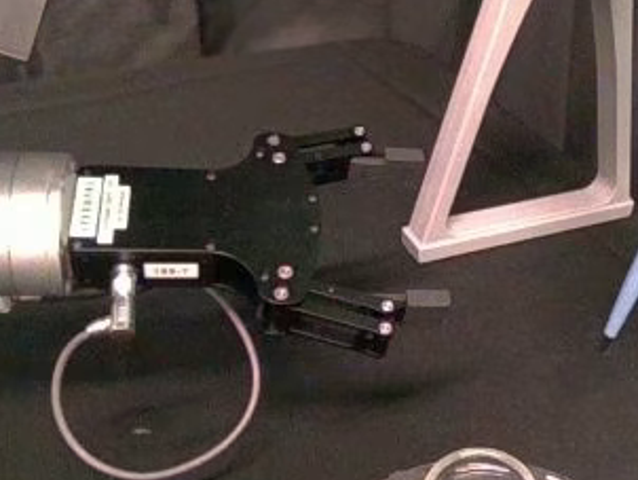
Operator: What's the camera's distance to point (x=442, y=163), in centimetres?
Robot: Approximately 48.4 cm.
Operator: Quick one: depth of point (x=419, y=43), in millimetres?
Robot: Its depth is about 832 mm.
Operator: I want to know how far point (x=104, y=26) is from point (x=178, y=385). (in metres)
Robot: It's about 0.416 m.
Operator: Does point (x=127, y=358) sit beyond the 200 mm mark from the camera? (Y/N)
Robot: Y
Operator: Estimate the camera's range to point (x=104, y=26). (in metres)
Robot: Around 0.731 m.
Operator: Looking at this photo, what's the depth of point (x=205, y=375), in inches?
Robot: Roughly 16.8 in.
